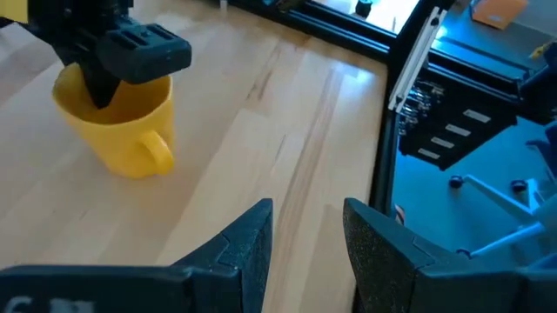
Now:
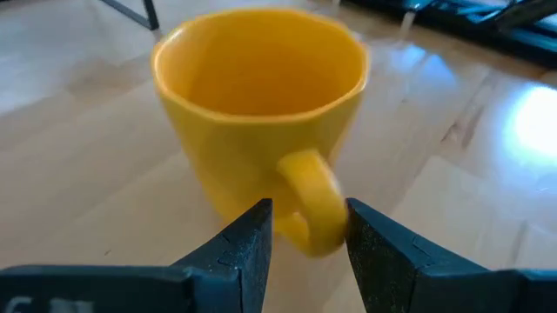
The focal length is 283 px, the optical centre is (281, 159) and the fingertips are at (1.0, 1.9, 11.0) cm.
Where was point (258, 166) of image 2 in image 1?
[131, 142]
